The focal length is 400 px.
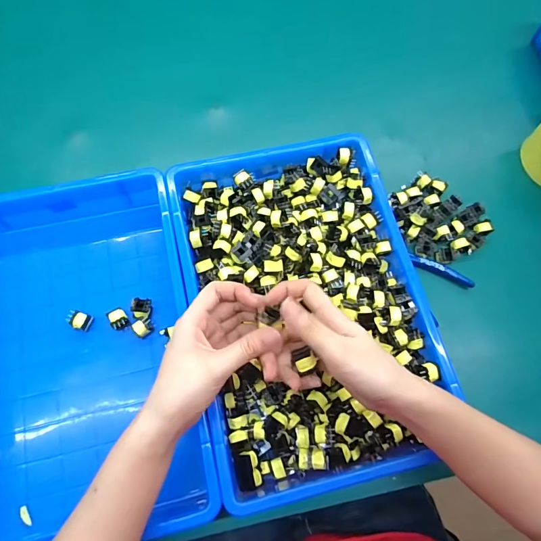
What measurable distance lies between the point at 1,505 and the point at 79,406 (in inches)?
4.32

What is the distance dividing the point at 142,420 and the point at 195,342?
0.069m

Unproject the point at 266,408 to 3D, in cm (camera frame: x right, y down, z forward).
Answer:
(-0.4, 13.8, 39.7)

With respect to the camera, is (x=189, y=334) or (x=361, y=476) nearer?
(x=189, y=334)

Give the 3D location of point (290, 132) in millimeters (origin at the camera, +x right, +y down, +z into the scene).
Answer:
(28, -194, 562)

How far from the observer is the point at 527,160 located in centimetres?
54.6

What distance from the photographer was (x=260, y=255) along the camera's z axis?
438 mm

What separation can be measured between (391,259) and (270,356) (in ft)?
0.678

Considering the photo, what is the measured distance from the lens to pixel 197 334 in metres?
0.314

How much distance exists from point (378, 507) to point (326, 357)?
13.63 inches

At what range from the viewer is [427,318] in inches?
16.21

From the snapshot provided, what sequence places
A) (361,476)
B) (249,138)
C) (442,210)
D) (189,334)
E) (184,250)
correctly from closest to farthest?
(189,334), (361,476), (184,250), (442,210), (249,138)

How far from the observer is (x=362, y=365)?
297 mm

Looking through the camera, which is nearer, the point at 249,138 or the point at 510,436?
the point at 510,436

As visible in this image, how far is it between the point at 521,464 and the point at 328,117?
0.462 metres

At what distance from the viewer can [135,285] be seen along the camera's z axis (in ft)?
1.551

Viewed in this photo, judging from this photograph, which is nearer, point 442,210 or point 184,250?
point 184,250

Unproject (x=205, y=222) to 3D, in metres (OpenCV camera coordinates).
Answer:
(-0.073, -0.054, 0.448)

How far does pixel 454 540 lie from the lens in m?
0.529

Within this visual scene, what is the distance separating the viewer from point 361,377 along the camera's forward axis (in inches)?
11.62

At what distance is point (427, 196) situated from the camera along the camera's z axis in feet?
1.683

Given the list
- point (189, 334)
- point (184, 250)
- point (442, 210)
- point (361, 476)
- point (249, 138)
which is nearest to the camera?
point (189, 334)
